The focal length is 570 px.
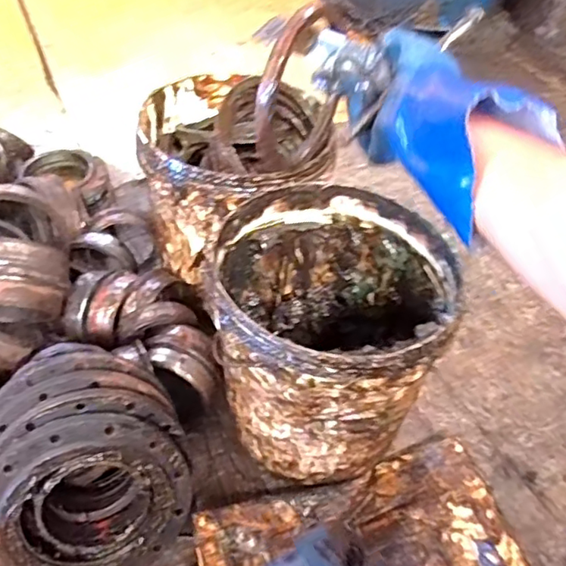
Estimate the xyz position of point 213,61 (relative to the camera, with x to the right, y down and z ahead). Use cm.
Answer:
(-18.6, -59.1, 151.4)

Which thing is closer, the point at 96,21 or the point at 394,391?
the point at 394,391

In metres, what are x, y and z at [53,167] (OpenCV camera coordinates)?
(-0.454, -0.228, 1.124)

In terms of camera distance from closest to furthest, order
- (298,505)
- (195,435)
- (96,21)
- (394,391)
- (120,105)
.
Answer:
1. (394,391)
2. (298,505)
3. (195,435)
4. (120,105)
5. (96,21)

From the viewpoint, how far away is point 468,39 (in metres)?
1.66

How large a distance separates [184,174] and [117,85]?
0.80m

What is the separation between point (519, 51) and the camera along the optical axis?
1562 mm

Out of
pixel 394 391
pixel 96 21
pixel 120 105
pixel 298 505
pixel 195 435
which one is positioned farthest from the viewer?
pixel 96 21

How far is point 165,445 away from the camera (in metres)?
0.69

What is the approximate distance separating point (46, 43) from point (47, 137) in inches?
15.29

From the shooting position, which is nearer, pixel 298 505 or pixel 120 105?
pixel 298 505

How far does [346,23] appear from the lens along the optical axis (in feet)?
5.43

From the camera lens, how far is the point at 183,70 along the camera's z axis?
1.50 m

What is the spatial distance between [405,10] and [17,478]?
57.35 inches

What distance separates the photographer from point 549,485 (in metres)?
0.81

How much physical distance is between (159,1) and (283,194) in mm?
1241

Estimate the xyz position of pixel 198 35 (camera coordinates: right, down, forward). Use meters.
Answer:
(-0.235, -0.691, 1.584)

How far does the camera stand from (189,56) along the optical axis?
152.7 cm

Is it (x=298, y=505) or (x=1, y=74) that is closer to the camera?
(x=298, y=505)

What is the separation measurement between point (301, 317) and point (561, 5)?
119.7cm

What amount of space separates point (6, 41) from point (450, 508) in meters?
1.55

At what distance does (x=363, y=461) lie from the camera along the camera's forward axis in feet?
2.54

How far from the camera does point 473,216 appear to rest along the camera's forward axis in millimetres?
370
